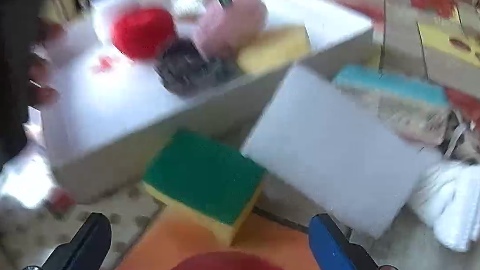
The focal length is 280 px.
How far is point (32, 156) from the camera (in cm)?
20.2
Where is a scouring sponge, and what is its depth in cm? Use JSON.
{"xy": [204, 181], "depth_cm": 13.5}
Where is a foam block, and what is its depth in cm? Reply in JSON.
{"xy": [333, 150], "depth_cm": 11.8}
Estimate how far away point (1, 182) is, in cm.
18.8
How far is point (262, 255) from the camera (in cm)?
13.2
